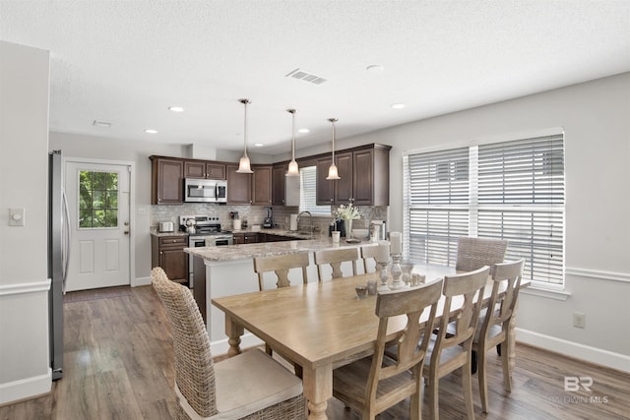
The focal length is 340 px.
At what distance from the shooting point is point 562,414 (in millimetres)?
2240

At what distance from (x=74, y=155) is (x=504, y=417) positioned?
6.29m

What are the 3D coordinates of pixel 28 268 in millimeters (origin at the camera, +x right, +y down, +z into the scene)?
(-2042, 413, 2424)

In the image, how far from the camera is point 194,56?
2.54 metres

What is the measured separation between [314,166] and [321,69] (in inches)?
128

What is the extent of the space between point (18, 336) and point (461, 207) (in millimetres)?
4272

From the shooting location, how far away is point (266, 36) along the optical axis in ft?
7.36

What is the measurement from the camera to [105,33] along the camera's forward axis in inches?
87.3

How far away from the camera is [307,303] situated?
2129 mm

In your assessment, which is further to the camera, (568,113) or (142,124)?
(142,124)

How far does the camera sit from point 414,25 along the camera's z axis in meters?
2.10

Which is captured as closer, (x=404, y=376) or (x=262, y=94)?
(x=404, y=376)

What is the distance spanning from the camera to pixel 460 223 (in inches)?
160

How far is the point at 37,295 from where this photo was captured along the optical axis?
2.45 m

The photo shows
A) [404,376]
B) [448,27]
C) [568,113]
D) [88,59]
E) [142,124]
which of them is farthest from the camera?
[142,124]

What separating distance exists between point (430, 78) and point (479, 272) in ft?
6.04

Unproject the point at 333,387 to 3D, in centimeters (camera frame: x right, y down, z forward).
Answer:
(9, 90, 172)

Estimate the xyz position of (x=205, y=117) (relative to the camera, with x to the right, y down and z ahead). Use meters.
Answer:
(-1.39, -1.17, 4.32)

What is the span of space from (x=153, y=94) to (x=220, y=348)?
2.59m

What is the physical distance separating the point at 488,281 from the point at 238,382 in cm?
204

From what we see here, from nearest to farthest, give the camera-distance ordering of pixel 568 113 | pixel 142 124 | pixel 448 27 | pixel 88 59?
pixel 448 27
pixel 88 59
pixel 568 113
pixel 142 124

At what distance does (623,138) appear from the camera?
283 centimetres
